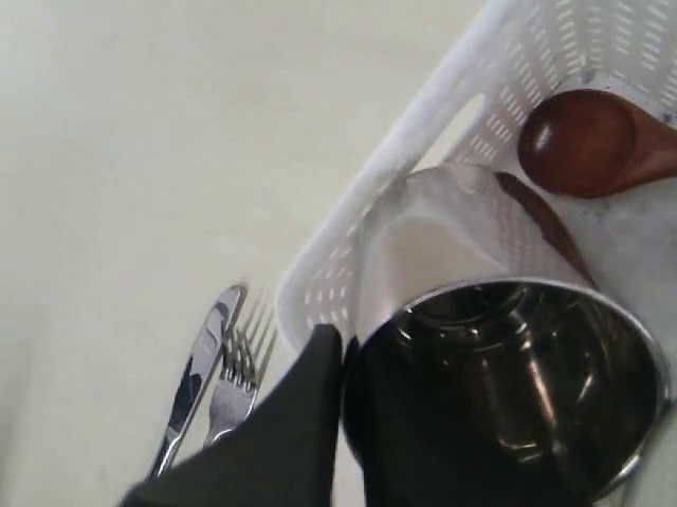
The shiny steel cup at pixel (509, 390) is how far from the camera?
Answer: 13.3 cm
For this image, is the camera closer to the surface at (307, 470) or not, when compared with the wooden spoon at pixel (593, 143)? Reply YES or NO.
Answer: YES
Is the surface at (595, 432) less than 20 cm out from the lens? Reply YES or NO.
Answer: YES
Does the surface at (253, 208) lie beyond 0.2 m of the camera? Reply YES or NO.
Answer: YES
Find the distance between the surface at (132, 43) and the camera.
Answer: 32.2 cm
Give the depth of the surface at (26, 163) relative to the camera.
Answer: 37.1 cm
